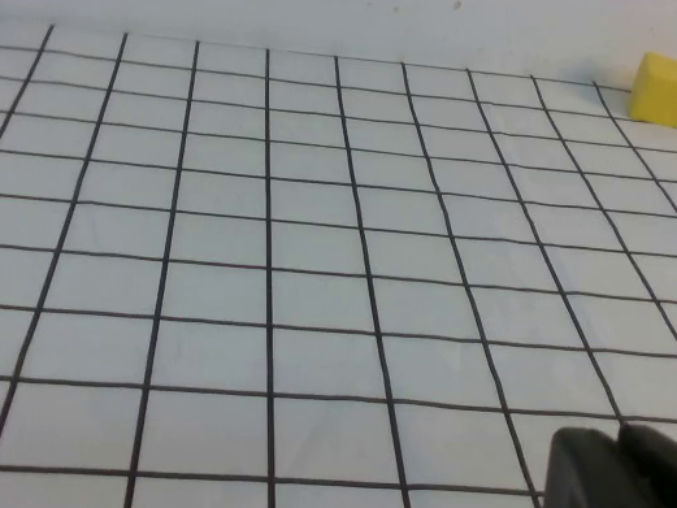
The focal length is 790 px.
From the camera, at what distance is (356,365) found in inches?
14.92

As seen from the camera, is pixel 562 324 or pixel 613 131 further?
pixel 613 131

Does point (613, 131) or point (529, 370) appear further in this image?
point (613, 131)

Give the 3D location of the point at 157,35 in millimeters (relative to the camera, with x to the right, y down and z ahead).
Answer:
(-138, -167, 611)

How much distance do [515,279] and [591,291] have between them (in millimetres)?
44

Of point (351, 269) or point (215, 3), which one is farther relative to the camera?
point (215, 3)

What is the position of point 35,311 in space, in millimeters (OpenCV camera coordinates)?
(-144, 27, 373)

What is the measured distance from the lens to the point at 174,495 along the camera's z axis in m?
0.307

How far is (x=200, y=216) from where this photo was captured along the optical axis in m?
0.451

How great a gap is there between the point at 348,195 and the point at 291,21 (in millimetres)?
186

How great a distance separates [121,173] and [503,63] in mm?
328

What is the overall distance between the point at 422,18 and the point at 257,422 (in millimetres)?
382

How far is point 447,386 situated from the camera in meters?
0.379

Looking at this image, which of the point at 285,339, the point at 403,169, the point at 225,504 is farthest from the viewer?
the point at 403,169

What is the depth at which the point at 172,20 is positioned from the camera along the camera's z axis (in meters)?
0.601

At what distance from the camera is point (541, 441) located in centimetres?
36.5

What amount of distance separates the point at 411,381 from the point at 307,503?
0.088m

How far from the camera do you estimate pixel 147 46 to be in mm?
600

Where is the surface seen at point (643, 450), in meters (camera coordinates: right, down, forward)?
(0.040, 0.026, 0.105)

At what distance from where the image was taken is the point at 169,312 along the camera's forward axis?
0.386 metres

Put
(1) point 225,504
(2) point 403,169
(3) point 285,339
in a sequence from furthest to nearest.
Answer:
1. (2) point 403,169
2. (3) point 285,339
3. (1) point 225,504

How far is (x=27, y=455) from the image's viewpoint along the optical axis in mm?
310

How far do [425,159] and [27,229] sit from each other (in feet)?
0.854
